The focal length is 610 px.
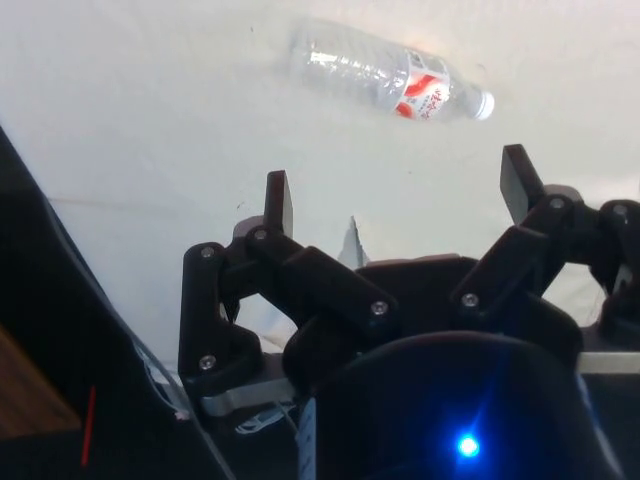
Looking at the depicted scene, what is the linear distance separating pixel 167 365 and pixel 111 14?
0.643 m

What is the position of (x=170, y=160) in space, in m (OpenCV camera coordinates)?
(-0.181, -0.109, 0.730)

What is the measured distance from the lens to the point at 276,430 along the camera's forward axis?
125.1 cm

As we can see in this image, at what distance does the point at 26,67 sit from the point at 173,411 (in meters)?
0.824

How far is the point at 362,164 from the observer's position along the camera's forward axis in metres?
0.771

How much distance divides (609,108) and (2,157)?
44.92 inches

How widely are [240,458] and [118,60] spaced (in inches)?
35.32

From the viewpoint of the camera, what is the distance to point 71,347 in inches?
52.59

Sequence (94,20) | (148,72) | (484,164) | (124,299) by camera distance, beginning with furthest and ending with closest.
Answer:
(124,299), (484,164), (148,72), (94,20)

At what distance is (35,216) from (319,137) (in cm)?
89.3

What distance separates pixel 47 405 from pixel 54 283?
0.934 ft

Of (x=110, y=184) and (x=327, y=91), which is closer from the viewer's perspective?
(x=327, y=91)

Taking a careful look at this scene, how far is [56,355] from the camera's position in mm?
1323

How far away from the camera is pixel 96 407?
1304 millimetres

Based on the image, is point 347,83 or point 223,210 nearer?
point 347,83

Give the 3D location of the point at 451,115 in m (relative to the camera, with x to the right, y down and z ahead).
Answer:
(0.141, -0.147, 0.661)

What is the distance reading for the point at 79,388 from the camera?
130.9cm

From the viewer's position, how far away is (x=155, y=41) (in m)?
0.615

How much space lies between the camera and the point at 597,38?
0.674 metres

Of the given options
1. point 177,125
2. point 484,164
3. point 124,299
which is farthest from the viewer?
point 124,299

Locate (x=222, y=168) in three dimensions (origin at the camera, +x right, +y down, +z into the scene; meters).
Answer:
(-0.122, -0.102, 0.748)

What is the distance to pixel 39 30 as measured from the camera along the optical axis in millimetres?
593

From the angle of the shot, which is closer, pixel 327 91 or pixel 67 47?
pixel 67 47
